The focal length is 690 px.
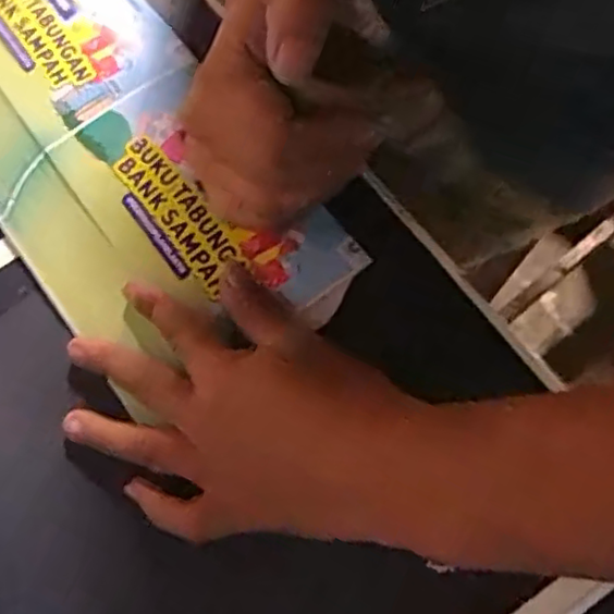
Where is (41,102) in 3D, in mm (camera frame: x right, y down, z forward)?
(-150, -116, 362)

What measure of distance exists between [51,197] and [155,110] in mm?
75

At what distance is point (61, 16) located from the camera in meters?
0.37

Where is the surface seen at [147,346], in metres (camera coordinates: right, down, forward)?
(-0.079, 0.019, 0.335)

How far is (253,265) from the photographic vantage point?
14.01 inches

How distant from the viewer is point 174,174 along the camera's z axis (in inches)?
14.16

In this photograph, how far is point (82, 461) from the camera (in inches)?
13.13

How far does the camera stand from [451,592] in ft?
1.11

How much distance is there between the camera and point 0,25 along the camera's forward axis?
0.37 m

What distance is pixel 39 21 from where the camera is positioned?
0.37 metres

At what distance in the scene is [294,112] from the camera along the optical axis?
27.5 centimetres

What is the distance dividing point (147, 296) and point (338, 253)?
100 millimetres

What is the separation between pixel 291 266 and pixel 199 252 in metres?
0.05

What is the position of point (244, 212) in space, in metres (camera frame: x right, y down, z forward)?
(-0.032, -0.046, 0.331)

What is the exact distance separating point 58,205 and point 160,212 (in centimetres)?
5.8

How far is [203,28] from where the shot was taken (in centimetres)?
42.2

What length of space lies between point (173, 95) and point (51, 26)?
8.7 cm
